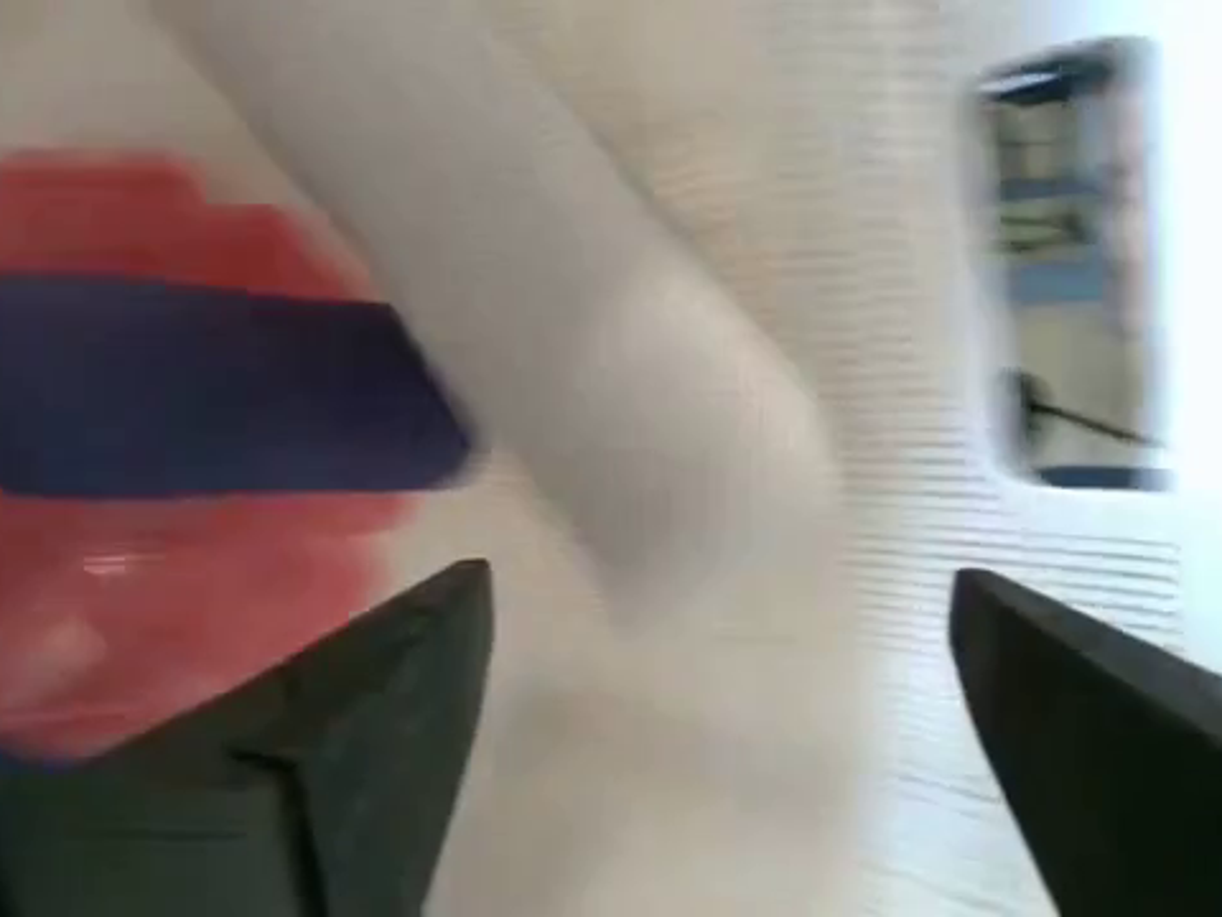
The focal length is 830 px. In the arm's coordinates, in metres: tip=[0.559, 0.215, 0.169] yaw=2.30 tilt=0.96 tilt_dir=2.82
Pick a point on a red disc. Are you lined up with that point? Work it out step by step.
Red disc: at (82, 551)
Where the gripper would land if lowered straight down: (286, 576)
Error right in the image ≈ -0.041 m
Error up in the image ≈ 0.006 m
Image right, in the arm's axes = (cos(yaw), sin(yaw)) = (cos(2.30), sin(2.30)) = (-0.666, 0.746)
Image up, in the arm's axes = (-sin(yaw), cos(yaw)) = (-0.746, -0.666)
Move = error right × image right + error up × image up = -0.041 × (-0.666, 0.746) + 0.006 × (-0.746, -0.666) = (0.023, -0.035) m
Target = tip + move = (0.559, 0.215) + (0.023, -0.035) = (0.582, 0.180) m
Length of the move = √(0.023² + (-0.035)²) = 0.042 m
Lined up (within 0.02 m)? 0.042 ≥ 0.02, so no
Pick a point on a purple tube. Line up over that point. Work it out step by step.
Purple tube: at (174, 383)
Where the gripper would land if lowered straight down: (286, 576)
Error right in the image ≈ -0.036 m
Error up in the image ≈ 0.036 m
Image right, in the arm's axes = (cos(yaw), sin(yaw)) = (cos(2.30), sin(2.30)) = (-0.666, 0.746)
Image up, in the arm's axes = (-sin(yaw), cos(yaw)) = (-0.746, -0.666)
Move = error right × image right + error up × image up = -0.036 × (-0.666, 0.746) + 0.036 × (-0.746, -0.666) = (-0.003, -0.051) m
Target = tip + move = (0.559, 0.215) + (-0.003, -0.051) = (0.556, 0.164) m
Length of the move = √((-0.003)² + (-0.051)²) = 0.051 m
Already lined up (within 0.02 m)? 0.051 ≥ 0.02, so no
